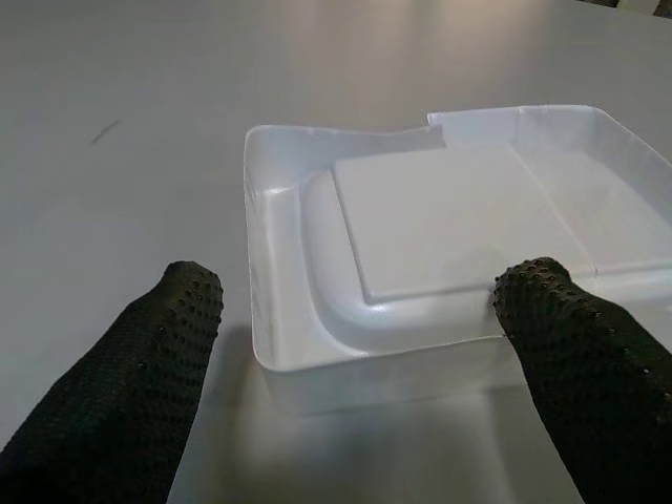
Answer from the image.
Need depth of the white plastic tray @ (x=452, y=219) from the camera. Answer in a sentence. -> It's roughly 0.122 m from the lens.
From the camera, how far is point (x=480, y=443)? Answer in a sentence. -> It's about 0.104 m away.
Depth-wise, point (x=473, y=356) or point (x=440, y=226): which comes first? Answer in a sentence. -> The closer one is point (x=473, y=356).
